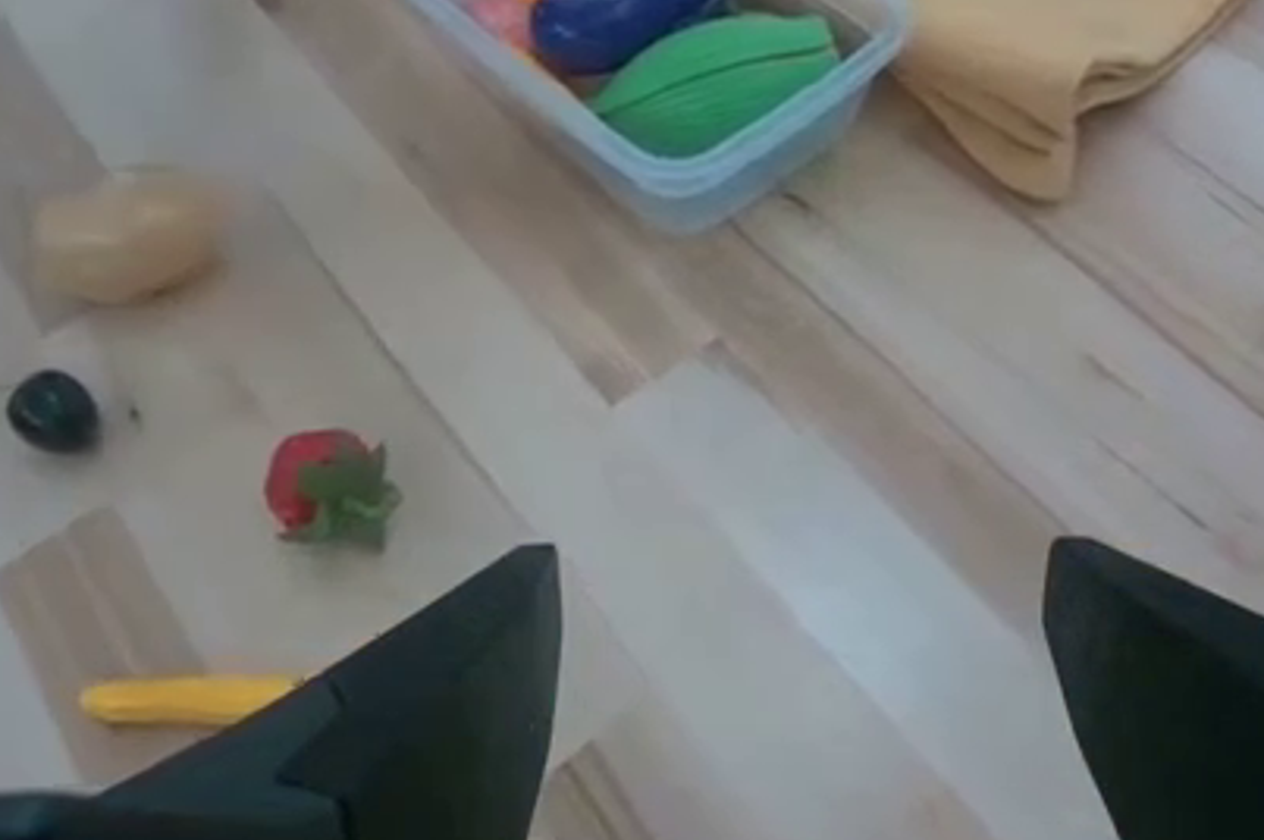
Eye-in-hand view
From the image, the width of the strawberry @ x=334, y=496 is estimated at 1.4 inches.
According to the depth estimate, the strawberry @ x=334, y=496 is 11.3 inches from the camera.
